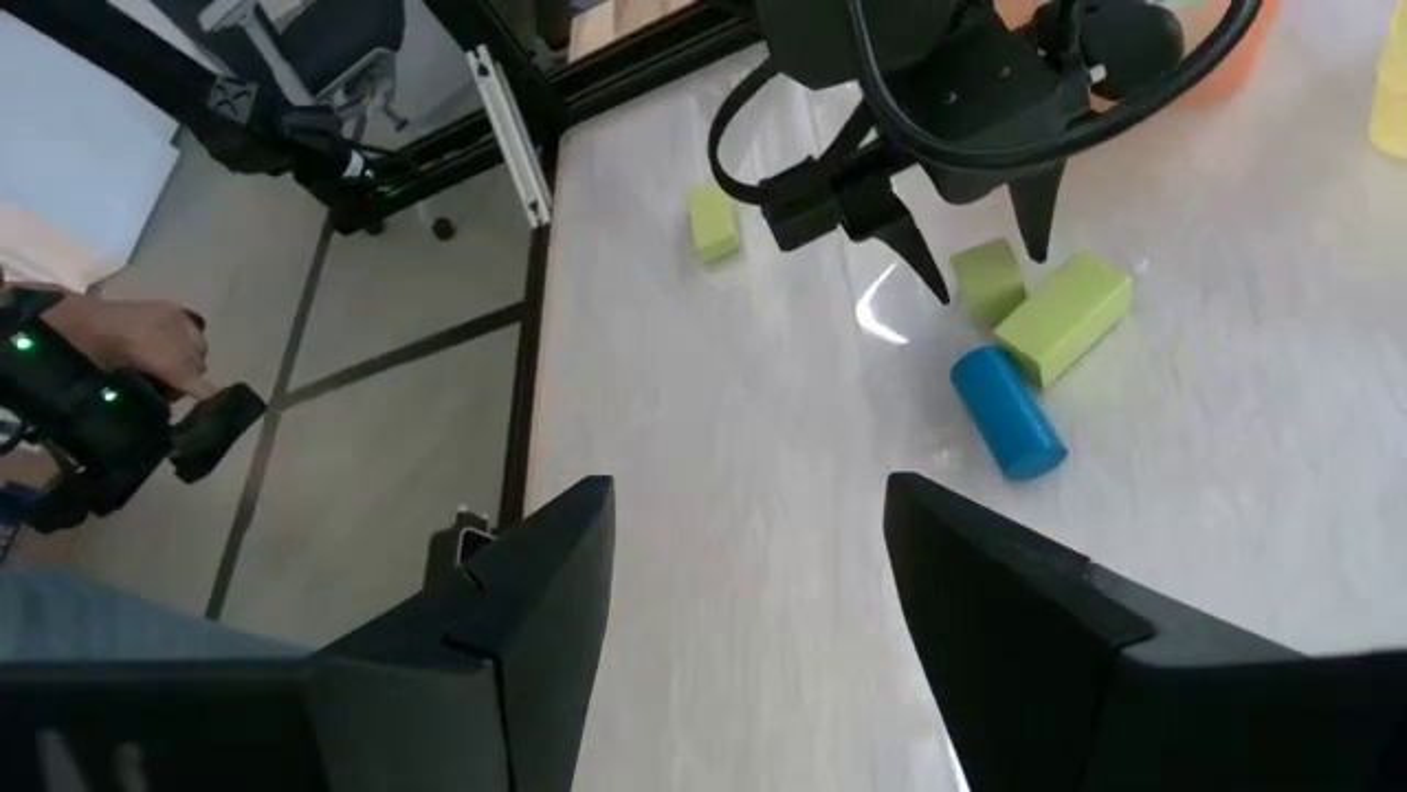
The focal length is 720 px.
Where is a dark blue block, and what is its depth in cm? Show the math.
Location: (999, 397)
Edges: (973, 353), (1041, 474)
Span in the image = sqrt((1041 - 973)**2 + (474 - 353)**2) = 139 px
True span ~ 6.5 cm
Distance from the camera = focal length * true span / span in the image = 720 * 6.5 / 139 = 33.7 cm
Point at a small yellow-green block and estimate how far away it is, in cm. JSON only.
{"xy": [983, 265], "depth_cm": 37.2}
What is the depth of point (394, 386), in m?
1.96
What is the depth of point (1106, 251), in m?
0.38
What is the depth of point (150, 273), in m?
3.20
